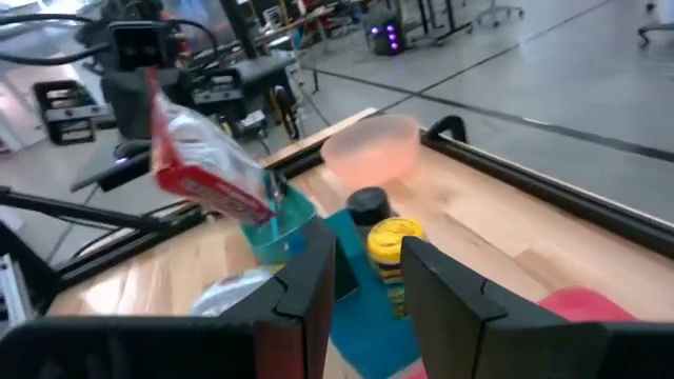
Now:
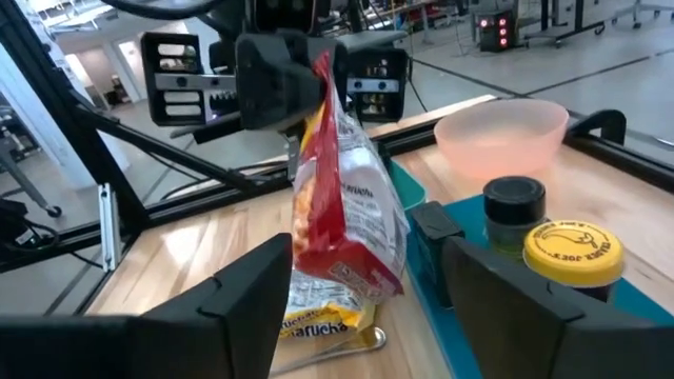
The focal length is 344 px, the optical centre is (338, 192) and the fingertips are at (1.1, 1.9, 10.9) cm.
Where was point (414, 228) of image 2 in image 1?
[304, 242]
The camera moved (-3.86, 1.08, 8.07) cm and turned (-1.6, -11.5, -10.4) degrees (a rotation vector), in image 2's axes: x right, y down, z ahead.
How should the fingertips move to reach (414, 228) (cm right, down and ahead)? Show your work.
In image 1: (304, 242)
Lens distortion: small
Corrected for the turn = (304, 242) rotated by (1.6, 11.5, 10.4) degrees = (365, 231)
Disparity in x = 365 - 414 = -49 px
Pixels from centre = 365 - 338 = 27 px
Depth = (focal length * move right - pixels from centre * move ahead) / disparity = (344 * (-3.86) - 27 * 8.07) / (-49) = (-1327.84 - 217.89) / (-49) = -1545.73 / (-49) = 31.5 cm
Right of the camera = (x - centre x) * depth / focal length = (414 - 338) * 31.5 / 344 = 7.0 cm
Down from the camera = (y - centre y) * depth / focal length = (228 - 192) * 31.5 / 344 = 3.3 cm
Offset = (right, down, depth) - fingertips = (7.0, 3.3, 31.5) - (1.1, 1.9, 10.9) = (5.9, 1.4, 20.6) cm
If I closed now, would that point be between the fingertips? no
